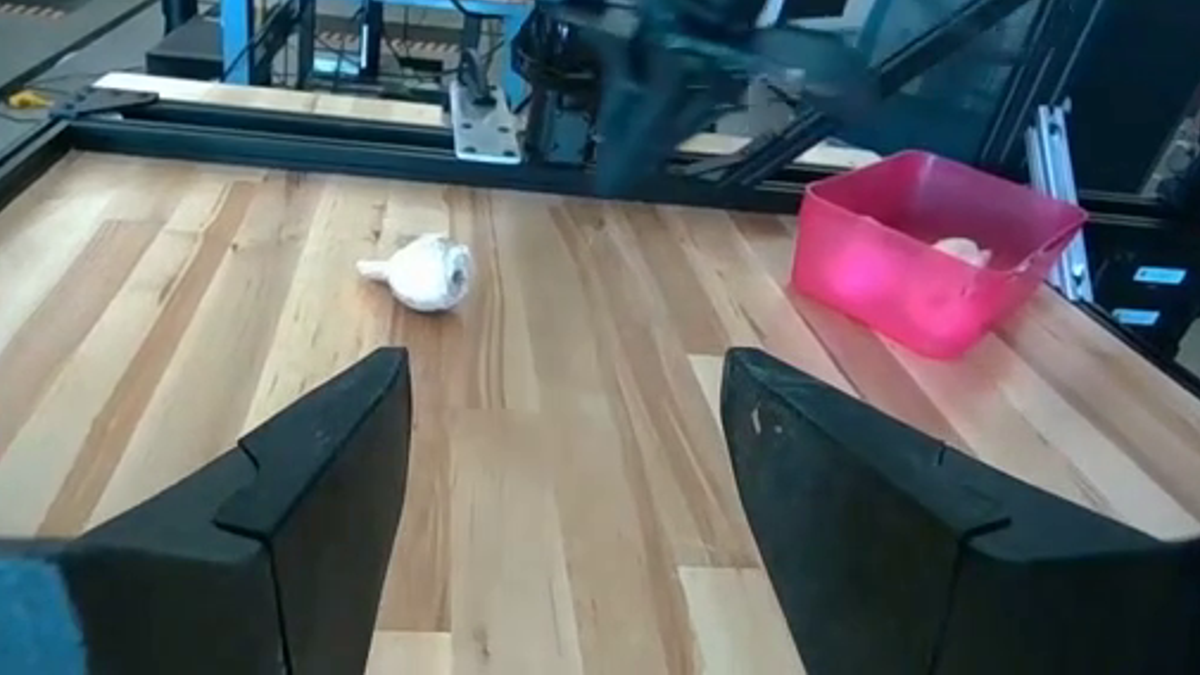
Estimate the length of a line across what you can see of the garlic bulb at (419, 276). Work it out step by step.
True size ≈ 3.8 cm
Edges: (407, 245), (434, 310)
Size in pixels = sqrt((434 - 407)^2 + (310 - 245)^2) = 70 px
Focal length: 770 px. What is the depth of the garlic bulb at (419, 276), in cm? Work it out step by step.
Depth = focal length * true size / size in pixels = 770 * 3.8 / 70 = 41.8 cm
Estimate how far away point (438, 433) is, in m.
0.346
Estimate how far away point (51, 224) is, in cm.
46.1
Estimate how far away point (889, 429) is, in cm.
7.8
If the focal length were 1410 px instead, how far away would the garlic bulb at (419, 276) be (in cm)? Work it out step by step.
Depth = focal length * true size / size in pixels = 1410 * 3.8 / 70 = 76.5 cm
